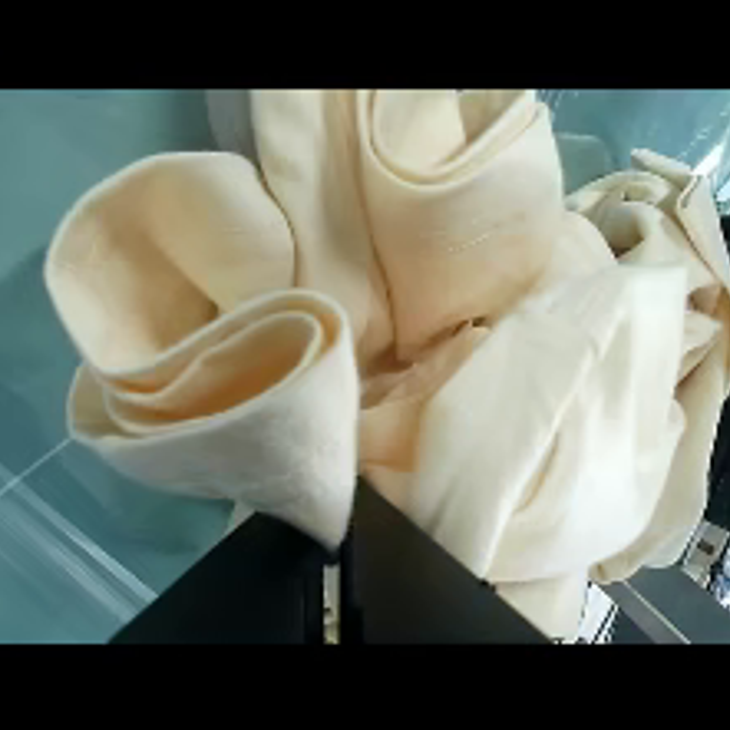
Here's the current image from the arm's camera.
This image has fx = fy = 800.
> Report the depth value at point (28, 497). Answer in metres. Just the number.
0.166
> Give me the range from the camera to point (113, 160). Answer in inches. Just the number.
5.9
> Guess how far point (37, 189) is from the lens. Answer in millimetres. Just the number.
140
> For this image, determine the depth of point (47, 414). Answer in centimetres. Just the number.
16.2
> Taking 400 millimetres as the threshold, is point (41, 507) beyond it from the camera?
No.
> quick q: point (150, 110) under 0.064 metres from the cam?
No.
